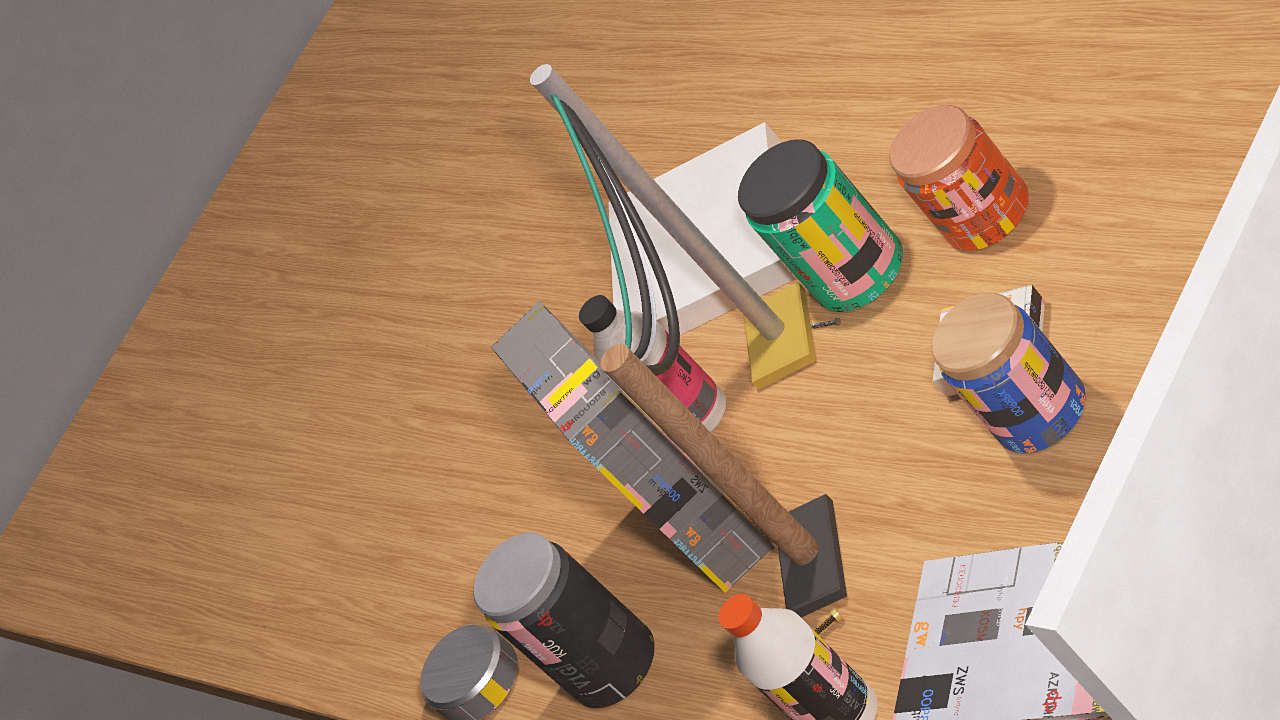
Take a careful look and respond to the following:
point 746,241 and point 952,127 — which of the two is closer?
point 952,127

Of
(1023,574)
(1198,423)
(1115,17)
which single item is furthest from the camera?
(1115,17)

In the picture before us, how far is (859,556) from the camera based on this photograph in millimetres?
2362

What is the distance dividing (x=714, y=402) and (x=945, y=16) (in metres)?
0.445

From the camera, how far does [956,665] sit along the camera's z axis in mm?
2223

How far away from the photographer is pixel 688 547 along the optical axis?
238.4 cm

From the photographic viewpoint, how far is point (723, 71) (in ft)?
9.348

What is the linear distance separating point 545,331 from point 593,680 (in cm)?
28.8

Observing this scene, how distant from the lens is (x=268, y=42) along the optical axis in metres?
4.898

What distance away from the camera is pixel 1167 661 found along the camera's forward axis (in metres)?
1.617

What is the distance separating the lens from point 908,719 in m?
2.218

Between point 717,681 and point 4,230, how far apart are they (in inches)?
116.01

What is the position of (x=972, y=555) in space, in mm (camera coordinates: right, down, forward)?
(259, 152, 2279)

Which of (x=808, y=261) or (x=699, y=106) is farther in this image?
(x=699, y=106)

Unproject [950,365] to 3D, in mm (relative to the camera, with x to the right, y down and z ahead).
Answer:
(240, 4, 2257)

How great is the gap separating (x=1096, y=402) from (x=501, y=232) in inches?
31.08

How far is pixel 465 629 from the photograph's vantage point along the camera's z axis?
2529 mm

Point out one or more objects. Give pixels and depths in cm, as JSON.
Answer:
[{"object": "box", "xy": [630, 447], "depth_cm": 231.1}, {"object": "jar", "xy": [958, 177], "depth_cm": 242.6}]
